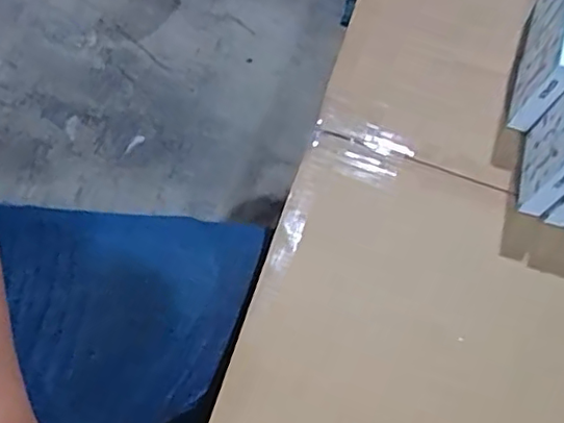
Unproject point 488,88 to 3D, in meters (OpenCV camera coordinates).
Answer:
(0.197, -0.118, 0.657)

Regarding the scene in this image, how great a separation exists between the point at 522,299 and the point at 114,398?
342 millimetres

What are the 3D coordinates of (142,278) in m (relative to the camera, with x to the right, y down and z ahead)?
(-0.111, 0.053, 0.469)

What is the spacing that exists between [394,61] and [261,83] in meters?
0.980

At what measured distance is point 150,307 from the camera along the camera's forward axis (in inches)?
18.12

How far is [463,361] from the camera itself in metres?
0.507

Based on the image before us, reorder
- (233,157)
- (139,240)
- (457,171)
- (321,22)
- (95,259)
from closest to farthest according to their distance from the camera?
(95,259) < (139,240) < (457,171) < (233,157) < (321,22)

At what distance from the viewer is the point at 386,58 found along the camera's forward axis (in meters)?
0.669

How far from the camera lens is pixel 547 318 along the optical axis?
53.5 cm

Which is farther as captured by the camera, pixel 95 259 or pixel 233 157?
pixel 233 157

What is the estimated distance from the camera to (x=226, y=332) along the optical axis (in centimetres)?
49.5

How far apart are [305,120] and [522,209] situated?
1.010 meters

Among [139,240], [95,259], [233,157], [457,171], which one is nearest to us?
[95,259]

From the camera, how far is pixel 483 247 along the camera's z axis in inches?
22.00

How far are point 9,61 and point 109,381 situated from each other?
52.15 inches

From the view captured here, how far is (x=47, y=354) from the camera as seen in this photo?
408 mm

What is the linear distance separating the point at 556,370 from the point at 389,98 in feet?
0.930

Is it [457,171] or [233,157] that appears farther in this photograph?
[233,157]

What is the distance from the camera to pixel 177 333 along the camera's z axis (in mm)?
464

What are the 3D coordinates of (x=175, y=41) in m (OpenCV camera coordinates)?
(-0.281, -0.427, 1.594)

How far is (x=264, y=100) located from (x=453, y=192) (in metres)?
1.052

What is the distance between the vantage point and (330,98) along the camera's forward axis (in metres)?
0.612
